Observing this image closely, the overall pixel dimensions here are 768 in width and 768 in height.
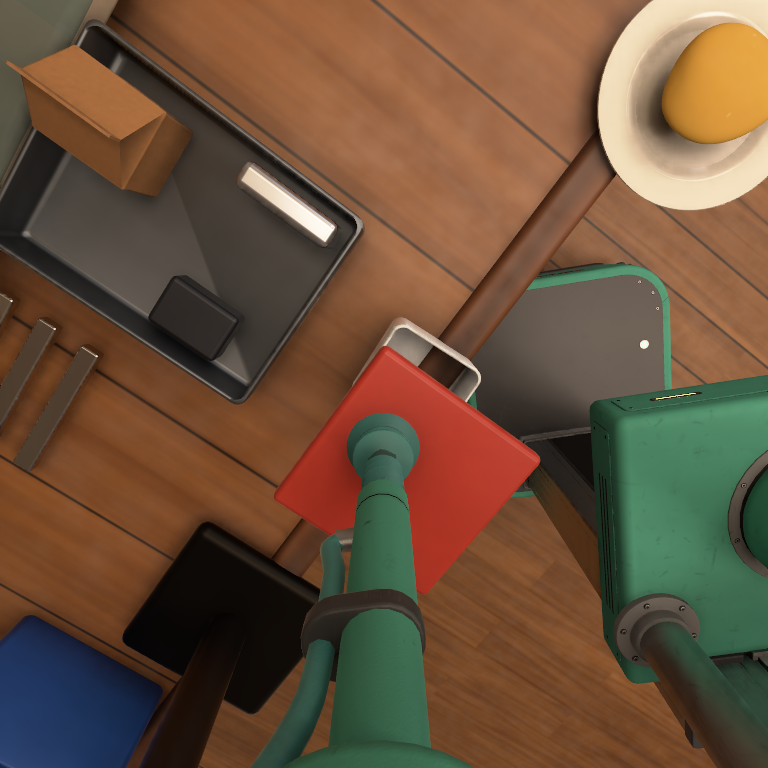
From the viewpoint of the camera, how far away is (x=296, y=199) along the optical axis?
1.323ft

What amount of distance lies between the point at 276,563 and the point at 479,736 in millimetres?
1702

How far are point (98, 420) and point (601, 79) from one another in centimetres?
56.4

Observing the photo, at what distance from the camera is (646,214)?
1370 millimetres

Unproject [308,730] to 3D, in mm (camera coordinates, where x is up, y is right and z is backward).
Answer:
(-64, -14, -93)

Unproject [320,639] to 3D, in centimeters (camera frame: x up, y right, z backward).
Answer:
(-5.7, -1.4, -11.2)

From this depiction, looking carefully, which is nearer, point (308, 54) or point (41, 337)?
point (308, 54)

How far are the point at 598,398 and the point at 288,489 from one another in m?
1.140

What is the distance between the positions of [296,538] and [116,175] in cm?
37.4

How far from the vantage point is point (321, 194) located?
16.39 inches

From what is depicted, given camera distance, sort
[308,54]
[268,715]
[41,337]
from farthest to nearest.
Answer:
[268,715] → [41,337] → [308,54]

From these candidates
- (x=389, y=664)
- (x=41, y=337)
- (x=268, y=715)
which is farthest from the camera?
(x=268, y=715)

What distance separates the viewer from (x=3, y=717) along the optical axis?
472 mm

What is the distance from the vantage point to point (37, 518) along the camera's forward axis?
54.2cm

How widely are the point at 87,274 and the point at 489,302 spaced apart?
379 mm

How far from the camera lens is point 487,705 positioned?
5.786ft

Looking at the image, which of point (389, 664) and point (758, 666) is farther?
point (758, 666)

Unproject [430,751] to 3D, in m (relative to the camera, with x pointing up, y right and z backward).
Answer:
(-0.048, 0.006, -0.066)

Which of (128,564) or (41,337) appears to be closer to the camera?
(41,337)

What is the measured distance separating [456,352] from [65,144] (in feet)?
1.181

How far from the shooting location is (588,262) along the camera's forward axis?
1.401 meters

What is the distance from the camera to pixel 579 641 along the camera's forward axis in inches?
66.93

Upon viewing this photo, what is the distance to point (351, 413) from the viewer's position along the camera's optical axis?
224 mm
